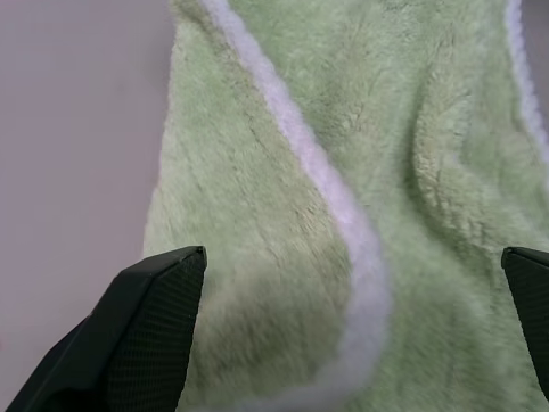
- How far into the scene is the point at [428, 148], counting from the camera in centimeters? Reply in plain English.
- I'd estimate 11.8 cm.
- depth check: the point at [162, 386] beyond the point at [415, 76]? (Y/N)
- N
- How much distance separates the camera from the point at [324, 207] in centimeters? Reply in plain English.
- Its depth is about 10.6 cm.
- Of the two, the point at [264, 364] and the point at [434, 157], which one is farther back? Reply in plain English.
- The more distant is the point at [434, 157].
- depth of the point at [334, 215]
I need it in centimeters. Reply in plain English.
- That's 10.5 cm.
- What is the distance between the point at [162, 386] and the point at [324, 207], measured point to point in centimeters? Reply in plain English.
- That's roughly 5.3 cm.
